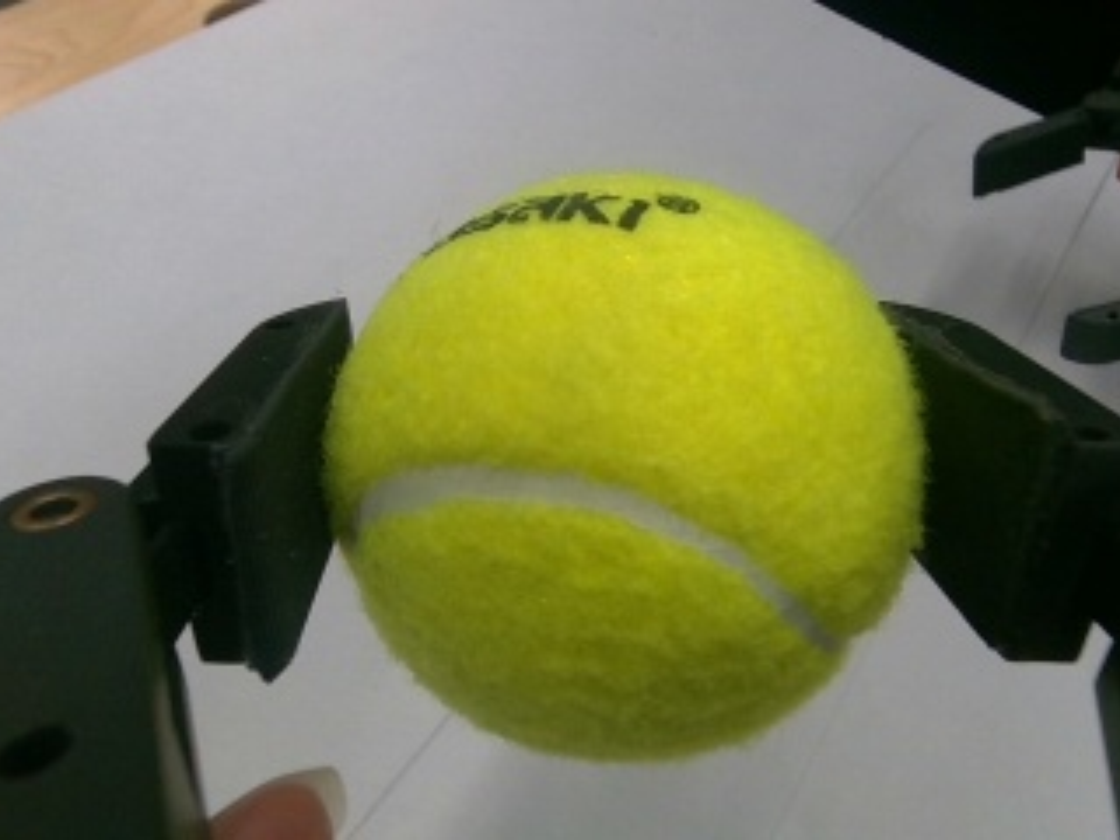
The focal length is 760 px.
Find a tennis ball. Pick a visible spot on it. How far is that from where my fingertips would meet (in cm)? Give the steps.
Where the fingertips would meet: pixel (593, 387), depth ≈ 10.8 cm
Tennis ball: pixel (624, 425), depth ≈ 7.0 cm
Forward = object depth − fingertip depth = 7.0 − 10.8 = -3.8 cm
Right of the fingertips ≈ 0.1 cm
Down from the fingertips ≈ 0.5 cm
Distance = √(forward² + right² + down²) = √((-3.8)² + 0.1² + 0.5²) = 3.8 cm
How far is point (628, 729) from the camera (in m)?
0.079
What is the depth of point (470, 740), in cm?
21.5
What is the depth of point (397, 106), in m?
0.355
